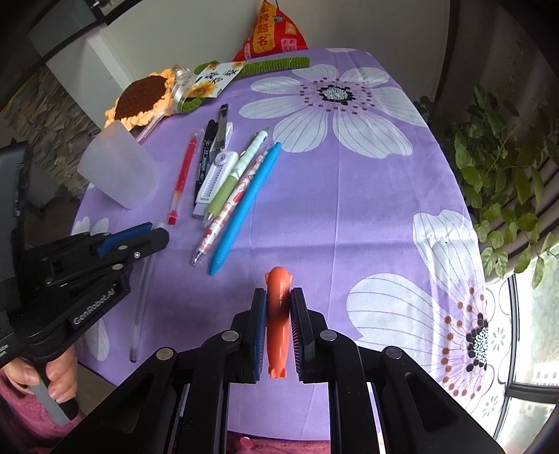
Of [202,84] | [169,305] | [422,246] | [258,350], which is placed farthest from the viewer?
[202,84]

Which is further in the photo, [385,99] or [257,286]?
[385,99]

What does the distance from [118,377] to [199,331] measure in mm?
139

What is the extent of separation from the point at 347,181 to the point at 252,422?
221mm

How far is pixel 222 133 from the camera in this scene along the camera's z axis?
8.73 inches

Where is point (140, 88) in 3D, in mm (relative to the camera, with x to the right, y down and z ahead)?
(-256, -280, 266)

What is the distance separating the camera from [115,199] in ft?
0.693

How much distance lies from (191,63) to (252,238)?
0.678m

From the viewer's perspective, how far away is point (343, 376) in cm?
5.7

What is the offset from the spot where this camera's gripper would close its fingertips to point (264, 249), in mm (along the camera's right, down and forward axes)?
(-12, -28, 45)

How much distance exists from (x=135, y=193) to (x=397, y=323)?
0.295m

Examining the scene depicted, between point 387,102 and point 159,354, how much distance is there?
33.1 cm

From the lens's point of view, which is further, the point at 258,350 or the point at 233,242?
the point at 233,242

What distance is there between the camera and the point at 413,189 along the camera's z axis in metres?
0.166

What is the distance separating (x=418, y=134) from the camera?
0.618ft

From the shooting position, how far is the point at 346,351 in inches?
2.73

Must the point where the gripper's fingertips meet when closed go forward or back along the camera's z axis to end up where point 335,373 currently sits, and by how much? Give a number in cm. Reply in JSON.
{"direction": "back", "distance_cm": 7.0}

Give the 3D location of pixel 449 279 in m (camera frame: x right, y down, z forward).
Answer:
(0.137, 0.033, 0.130)

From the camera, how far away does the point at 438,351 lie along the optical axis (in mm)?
112

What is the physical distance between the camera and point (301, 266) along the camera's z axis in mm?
163

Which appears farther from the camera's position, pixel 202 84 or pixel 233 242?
pixel 202 84

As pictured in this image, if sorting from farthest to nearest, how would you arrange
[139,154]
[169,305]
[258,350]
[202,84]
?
[202,84]
[139,154]
[169,305]
[258,350]

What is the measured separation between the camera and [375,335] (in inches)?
5.18

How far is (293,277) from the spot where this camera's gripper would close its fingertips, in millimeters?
34

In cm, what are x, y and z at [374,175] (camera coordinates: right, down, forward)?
(9.0, -5.9, 18.0)

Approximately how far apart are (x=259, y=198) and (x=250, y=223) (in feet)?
0.085

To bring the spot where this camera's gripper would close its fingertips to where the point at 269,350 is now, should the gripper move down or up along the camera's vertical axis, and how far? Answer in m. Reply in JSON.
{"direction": "down", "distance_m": 0.027}
